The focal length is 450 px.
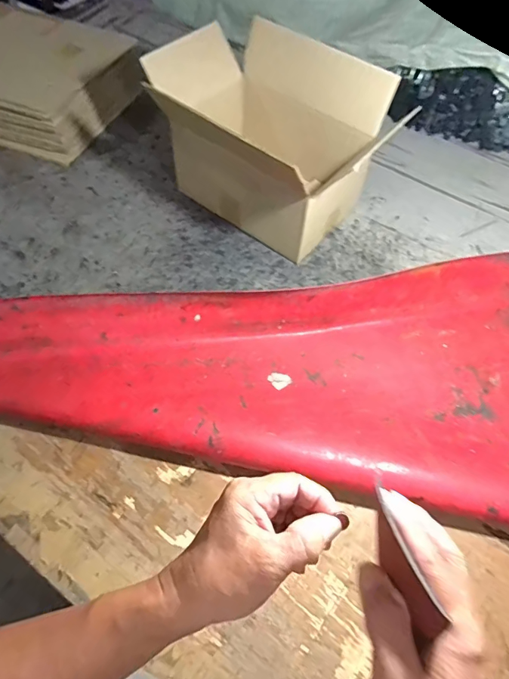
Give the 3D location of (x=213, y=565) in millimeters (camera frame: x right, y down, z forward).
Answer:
(-25, 139, 276)

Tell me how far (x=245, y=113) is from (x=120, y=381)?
1.979 ft

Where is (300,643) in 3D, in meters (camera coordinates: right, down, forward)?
(0.053, 0.354, 0.521)

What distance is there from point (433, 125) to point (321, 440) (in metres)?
0.839

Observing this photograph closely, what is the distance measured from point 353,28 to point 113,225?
0.818 metres

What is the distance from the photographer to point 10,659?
0.285m

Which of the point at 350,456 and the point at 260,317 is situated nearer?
the point at 350,456

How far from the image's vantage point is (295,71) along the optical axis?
32.17 inches

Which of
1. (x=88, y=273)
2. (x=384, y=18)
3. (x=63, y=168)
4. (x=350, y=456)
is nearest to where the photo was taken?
(x=350, y=456)

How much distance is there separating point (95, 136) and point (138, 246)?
34.4 centimetres

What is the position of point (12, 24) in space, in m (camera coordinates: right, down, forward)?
(-0.563, -0.732, 1.041)

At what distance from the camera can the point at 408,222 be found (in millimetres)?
908

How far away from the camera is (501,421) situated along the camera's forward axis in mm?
672

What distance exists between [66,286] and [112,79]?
0.606 meters

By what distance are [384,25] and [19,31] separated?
2.818 feet

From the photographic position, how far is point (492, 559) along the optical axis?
1.898ft

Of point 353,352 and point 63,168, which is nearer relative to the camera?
point 353,352

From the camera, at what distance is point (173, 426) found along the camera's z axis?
607mm

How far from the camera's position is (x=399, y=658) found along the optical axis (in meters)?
0.236

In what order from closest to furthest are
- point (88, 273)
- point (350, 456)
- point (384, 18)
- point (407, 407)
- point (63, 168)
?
point (350, 456), point (407, 407), point (88, 273), point (63, 168), point (384, 18)

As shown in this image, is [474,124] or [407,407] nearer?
[407,407]

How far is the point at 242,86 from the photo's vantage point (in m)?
0.882

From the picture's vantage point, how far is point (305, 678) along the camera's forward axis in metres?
0.504
